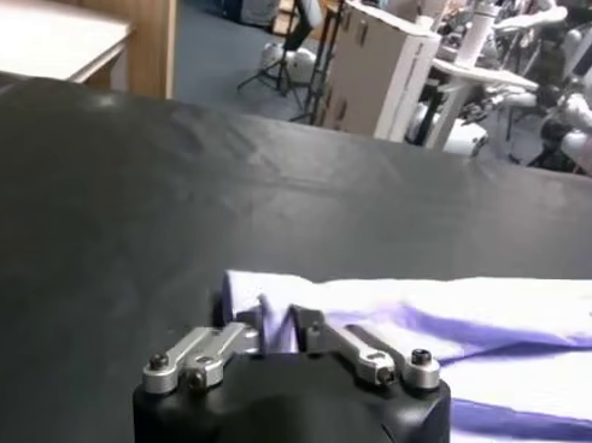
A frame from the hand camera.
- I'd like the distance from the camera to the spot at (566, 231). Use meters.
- 0.526 metres
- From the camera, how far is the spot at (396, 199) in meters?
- 0.486 metres
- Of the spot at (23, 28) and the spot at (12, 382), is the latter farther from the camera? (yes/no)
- no
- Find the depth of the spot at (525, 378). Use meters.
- 0.283 metres
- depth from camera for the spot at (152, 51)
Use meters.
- 1.001 metres
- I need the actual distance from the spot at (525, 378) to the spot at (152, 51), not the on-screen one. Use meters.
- 1.050 metres
